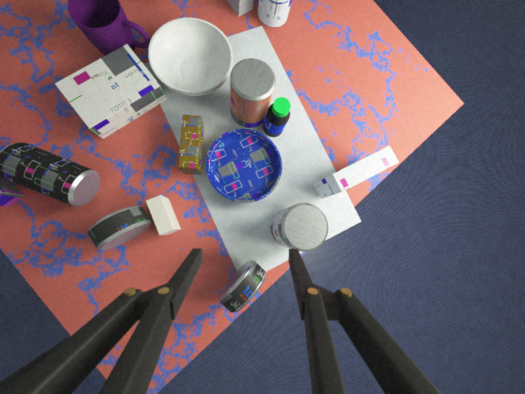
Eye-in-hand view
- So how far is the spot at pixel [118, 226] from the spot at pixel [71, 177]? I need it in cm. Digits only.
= 11.1
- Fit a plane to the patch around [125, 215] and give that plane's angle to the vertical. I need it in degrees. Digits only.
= 53
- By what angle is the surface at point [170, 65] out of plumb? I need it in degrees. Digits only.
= 58
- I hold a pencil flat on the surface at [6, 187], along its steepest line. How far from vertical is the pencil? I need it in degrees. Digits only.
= 0
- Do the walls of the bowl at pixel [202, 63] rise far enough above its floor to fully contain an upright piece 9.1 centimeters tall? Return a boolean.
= False
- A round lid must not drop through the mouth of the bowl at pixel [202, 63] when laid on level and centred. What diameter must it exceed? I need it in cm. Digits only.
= 14.4
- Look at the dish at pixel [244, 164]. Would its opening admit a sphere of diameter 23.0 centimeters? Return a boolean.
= False
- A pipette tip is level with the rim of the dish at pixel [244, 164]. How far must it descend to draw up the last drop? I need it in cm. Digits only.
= 1.8
